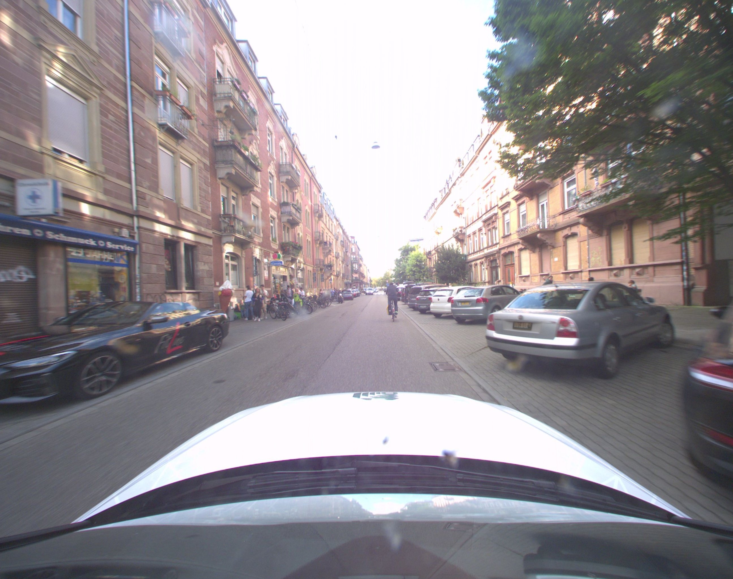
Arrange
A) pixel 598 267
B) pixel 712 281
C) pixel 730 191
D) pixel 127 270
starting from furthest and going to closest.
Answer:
pixel 598 267 → pixel 712 281 → pixel 127 270 → pixel 730 191

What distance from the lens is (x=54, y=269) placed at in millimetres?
6940

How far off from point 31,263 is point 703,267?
20548mm

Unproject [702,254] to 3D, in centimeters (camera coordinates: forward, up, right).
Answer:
(1001, 122, 1209)

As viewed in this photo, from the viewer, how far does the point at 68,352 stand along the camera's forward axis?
3694 millimetres

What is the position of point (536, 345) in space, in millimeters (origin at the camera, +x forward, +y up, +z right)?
(4211, -868, 2533)

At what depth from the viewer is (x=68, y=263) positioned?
7.27 m

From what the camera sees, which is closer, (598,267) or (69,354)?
(69,354)

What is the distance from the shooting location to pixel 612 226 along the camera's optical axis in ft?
45.3

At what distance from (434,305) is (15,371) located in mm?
12090

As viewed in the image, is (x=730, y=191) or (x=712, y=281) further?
(x=712, y=281)

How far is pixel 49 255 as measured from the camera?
6897 mm

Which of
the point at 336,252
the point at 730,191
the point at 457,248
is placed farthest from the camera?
the point at 336,252

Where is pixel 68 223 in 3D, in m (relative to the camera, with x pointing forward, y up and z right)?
(7.29, 1.69, -8.08)

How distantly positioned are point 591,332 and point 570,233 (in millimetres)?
16084

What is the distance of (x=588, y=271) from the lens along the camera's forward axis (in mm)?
15464

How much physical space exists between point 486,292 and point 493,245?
2048 cm

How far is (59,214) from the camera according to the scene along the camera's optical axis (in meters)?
6.34

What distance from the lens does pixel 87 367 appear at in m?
3.90

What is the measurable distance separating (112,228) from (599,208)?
19.7m

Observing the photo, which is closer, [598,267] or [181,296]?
[181,296]

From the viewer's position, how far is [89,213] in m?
7.83

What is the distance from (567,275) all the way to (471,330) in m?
12.5
